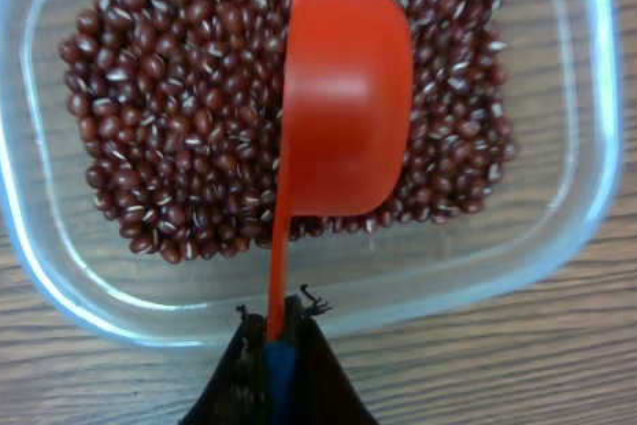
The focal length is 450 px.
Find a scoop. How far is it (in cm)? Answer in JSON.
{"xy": [347, 50], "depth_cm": 9.4}
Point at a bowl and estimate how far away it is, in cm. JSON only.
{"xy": [411, 272], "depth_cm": 19.1}
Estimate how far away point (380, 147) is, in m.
0.10
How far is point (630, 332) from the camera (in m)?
0.20
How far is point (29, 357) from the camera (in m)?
0.18
